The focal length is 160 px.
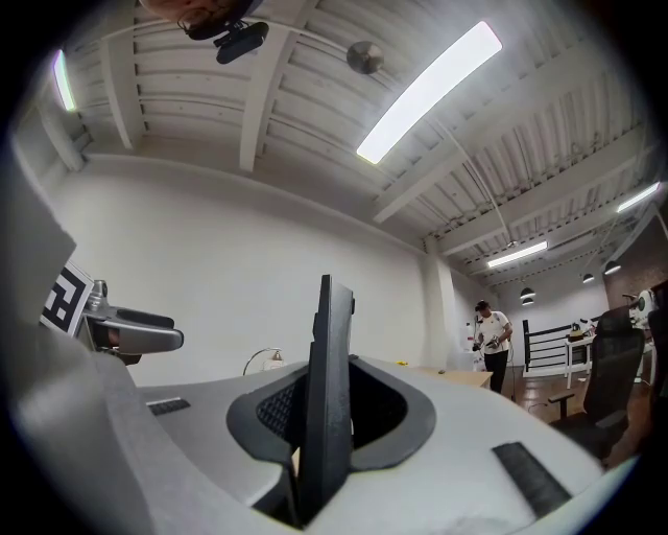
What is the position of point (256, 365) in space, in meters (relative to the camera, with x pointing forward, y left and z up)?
(1.074, 0.637, -0.780)

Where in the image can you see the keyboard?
(329,387)

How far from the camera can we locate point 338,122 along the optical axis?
1.162 meters

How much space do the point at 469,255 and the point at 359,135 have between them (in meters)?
3.751

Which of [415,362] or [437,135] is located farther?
[415,362]

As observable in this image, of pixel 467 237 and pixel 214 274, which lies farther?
pixel 467 237

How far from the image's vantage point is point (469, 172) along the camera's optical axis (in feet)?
4.605

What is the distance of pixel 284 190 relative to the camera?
148.4 cm

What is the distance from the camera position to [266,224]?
4.612 feet

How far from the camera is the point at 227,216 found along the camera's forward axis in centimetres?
122.7

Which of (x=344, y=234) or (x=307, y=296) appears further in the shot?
(x=344, y=234)

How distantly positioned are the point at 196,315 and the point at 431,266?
3.171m

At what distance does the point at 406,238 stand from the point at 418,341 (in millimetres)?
1601

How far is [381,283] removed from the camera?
1966 mm

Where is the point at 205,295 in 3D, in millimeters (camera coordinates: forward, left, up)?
(1013, 1013, -210)

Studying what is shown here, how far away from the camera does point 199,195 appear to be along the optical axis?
1.121 meters

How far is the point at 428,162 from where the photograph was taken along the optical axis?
1286 mm

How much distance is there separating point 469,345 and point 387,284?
2226 mm
